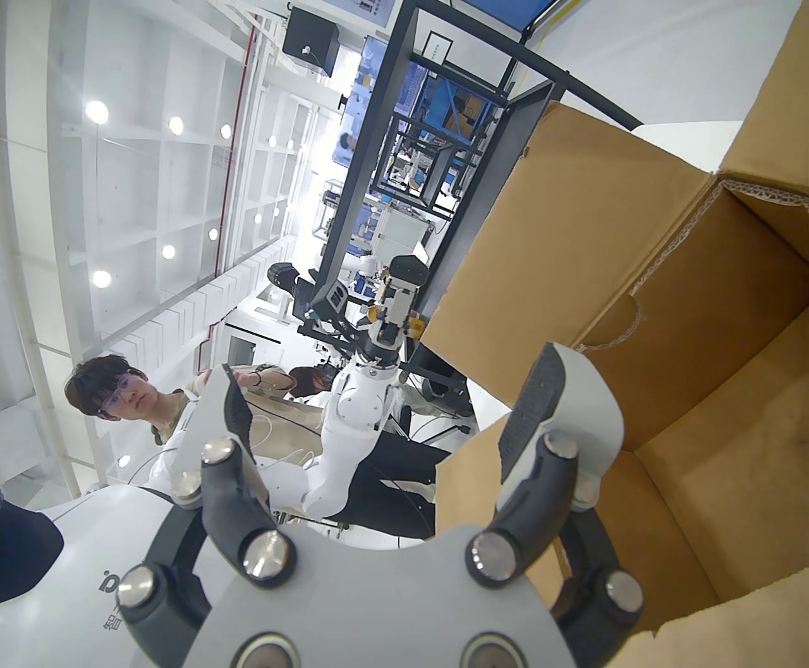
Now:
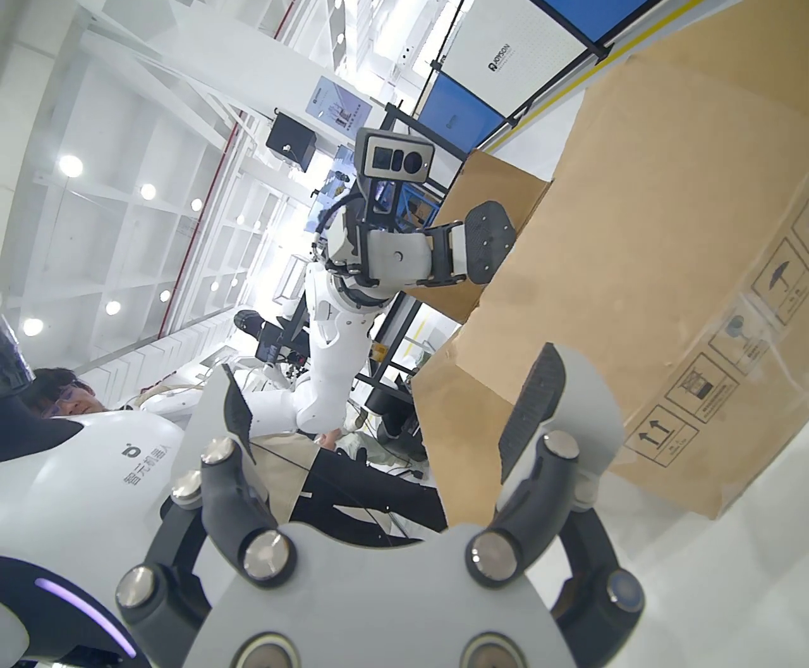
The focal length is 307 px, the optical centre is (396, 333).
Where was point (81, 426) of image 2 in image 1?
[59, 534]
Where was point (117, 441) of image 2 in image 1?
[90, 561]
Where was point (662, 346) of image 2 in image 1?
out of view
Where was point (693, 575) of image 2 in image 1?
out of view
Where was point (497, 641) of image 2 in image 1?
on the gripper
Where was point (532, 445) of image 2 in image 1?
on the gripper
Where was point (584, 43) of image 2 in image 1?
out of view
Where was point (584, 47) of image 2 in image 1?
out of view
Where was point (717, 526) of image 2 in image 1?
out of view
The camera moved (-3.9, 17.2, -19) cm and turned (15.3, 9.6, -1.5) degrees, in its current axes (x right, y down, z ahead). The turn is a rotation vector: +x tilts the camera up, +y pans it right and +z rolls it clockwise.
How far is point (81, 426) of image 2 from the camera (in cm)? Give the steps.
In image 1: (59, 534)
Lens distortion: too large to triangulate
Estimated depth ≈ 37.4 cm
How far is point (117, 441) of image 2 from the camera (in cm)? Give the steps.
In image 1: (90, 561)
Lens distortion: too large to triangulate
Estimated depth ≈ 36.3 cm
